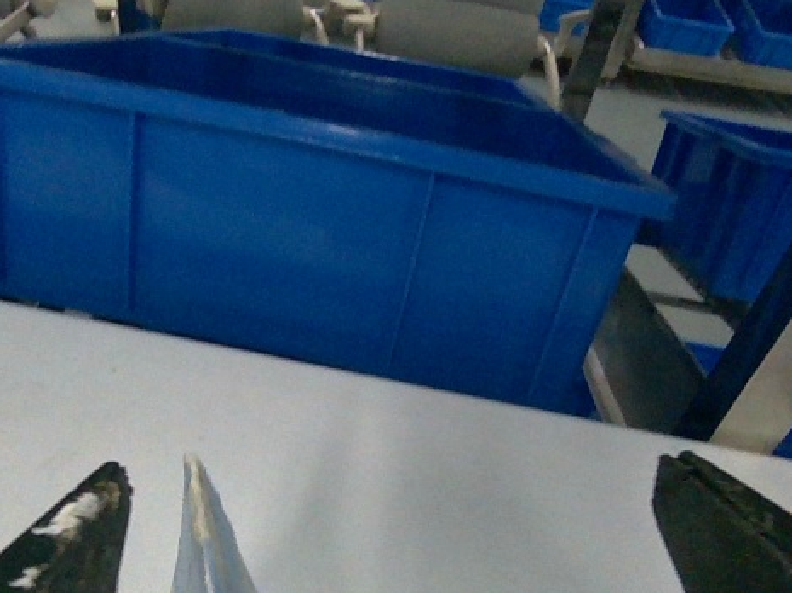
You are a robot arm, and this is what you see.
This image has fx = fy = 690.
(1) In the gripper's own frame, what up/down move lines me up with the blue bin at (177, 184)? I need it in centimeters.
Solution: down 7.3 cm
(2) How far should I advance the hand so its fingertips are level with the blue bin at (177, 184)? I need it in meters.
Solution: approx. 0.349 m
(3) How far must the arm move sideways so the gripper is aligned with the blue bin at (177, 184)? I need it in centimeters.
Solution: left 11.0 cm
